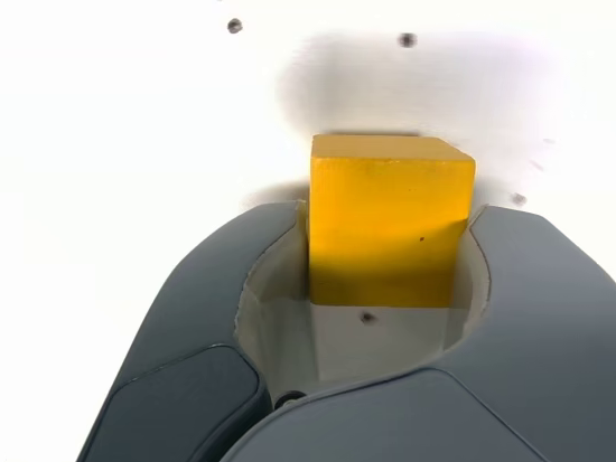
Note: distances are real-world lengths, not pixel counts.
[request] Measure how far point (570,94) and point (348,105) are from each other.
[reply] around 81 mm
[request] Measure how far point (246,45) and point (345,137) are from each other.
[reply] around 47 mm
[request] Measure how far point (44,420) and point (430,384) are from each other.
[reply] around 202 mm
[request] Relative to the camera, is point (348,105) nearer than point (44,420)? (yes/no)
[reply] yes
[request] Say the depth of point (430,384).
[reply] around 63 mm
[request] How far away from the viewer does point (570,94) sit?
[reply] around 159 mm
